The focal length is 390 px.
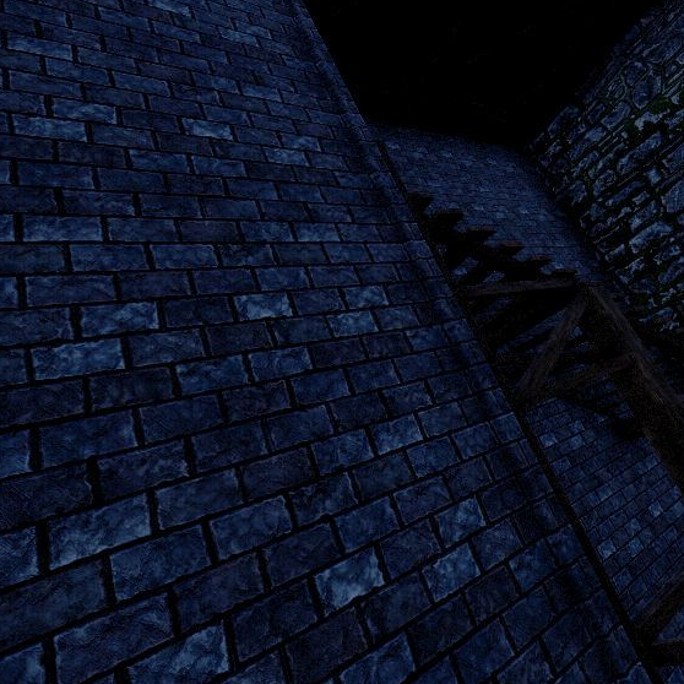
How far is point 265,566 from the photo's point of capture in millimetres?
1720

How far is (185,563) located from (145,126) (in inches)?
103

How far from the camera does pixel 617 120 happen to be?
8526mm

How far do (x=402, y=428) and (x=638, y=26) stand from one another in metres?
10.6

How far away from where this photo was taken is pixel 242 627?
1590 millimetres

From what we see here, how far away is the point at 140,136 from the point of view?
8.29 ft

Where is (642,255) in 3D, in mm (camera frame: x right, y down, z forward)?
(6476, -1865, 8463)

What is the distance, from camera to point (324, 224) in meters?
2.88

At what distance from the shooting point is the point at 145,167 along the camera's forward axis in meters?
2.43

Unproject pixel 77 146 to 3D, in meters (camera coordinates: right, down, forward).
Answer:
(-1.56, -1.15, 2.30)

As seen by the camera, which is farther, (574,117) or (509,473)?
(574,117)

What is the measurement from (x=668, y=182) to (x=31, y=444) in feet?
35.2

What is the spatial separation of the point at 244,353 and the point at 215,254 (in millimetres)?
671

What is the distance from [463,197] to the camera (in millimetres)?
7940

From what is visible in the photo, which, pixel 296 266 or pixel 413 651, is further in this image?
pixel 296 266

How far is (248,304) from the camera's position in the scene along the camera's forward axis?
2.29 meters

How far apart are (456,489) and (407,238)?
1.91 m

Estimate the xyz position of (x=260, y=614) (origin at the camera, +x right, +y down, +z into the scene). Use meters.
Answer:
(-0.34, 1.13, 1.63)

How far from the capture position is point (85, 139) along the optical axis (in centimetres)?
234

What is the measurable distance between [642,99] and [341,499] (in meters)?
10.5

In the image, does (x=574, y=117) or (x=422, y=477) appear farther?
(x=574, y=117)

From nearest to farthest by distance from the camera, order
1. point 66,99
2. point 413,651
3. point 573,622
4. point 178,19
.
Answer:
point 413,651 < point 573,622 < point 66,99 < point 178,19

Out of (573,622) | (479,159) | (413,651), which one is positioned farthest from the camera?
(479,159)
